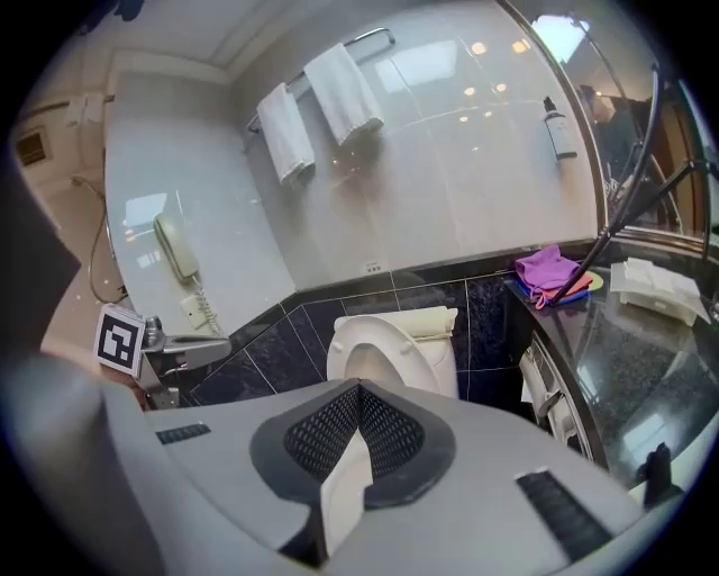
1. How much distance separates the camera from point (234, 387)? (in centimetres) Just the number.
45.4
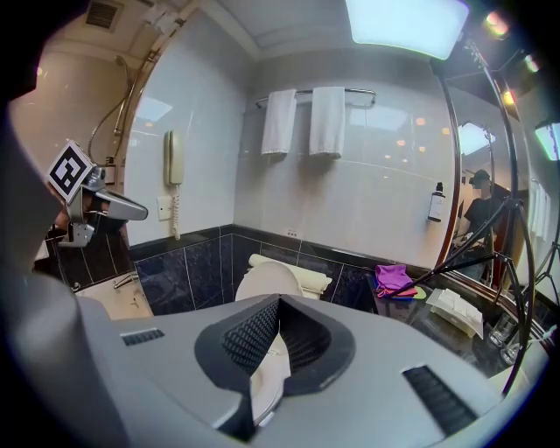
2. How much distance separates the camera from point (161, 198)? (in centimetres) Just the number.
40.5
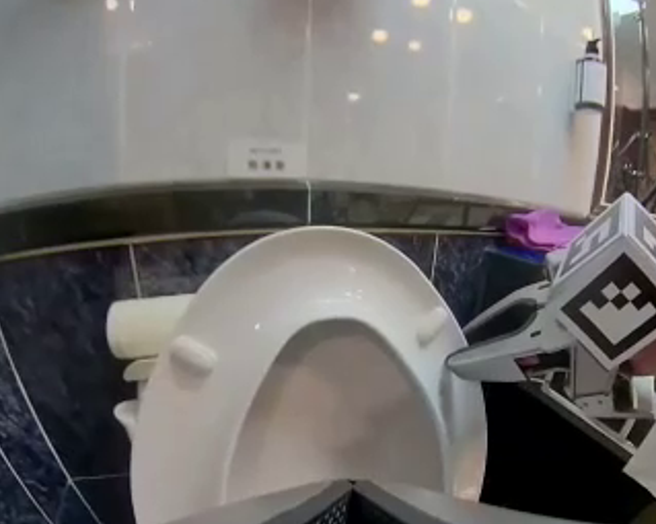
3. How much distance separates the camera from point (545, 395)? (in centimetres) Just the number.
42.1
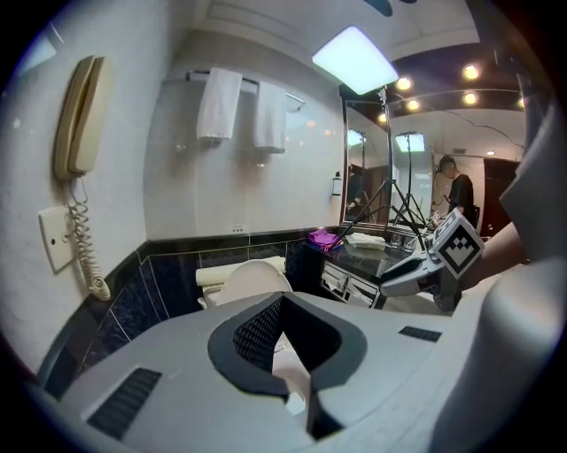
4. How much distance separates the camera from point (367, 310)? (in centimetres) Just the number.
6.5
